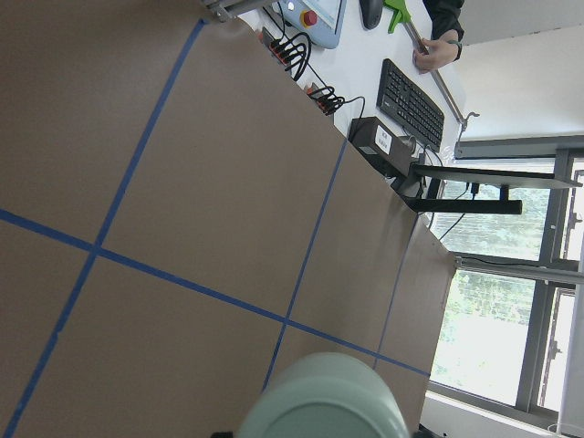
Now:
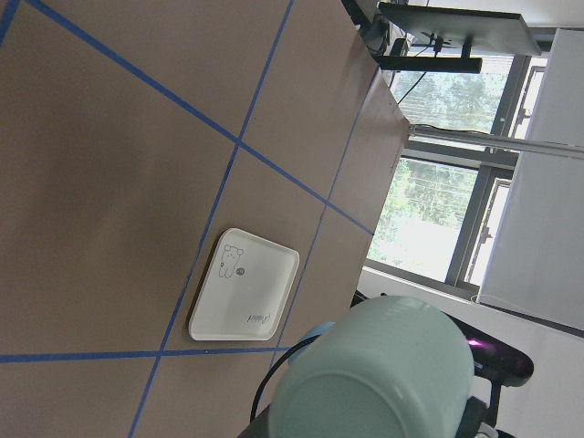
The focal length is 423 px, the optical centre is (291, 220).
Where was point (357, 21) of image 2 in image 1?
[391, 176]
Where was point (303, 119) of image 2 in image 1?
[347, 283]
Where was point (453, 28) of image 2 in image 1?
[488, 181]
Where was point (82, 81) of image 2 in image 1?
[145, 307]
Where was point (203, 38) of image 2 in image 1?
[251, 240]
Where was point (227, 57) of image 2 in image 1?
[273, 248]
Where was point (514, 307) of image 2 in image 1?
out of view
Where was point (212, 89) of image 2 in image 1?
[260, 281]
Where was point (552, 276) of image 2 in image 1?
out of view
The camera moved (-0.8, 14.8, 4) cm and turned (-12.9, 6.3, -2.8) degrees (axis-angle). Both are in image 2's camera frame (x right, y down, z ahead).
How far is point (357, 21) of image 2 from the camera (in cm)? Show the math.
In image 1: (391, 176)
Lens distortion: small
Corrected for the turn = (391, 176) rotated by (12.9, -6.3, 2.8) degrees = (351, 82)
Parallax in y = 82 - 21 = 61 px
Pixels from centre = 82 - 220 = -138 px
Depth = (focal length * move down - pixels from centre * move ahead) / parallax = (423 * 14.8 - (-138) * 4) / 61 = (6260.4 - (-552)) / 61 = 6812.4 / 61 = 111.7 cm
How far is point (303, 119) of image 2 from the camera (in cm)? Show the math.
In image 1: (347, 283)
Lens distortion: small
Corrected for the turn = (347, 283) rotated by (12.9, -6.3, 2.8) degrees = (299, 189)
Parallax in y = 189 - 119 = 70 px
Pixels from centre = 189 - 220 = -31 px
Depth = (focal length * move down - pixels from centre * move ahead) / parallax = (423 * 14.8 - (-31) * 4) / 70 = (6260.4 - (-124)) / 70 = 6384.4 / 70 = 91.2 cm
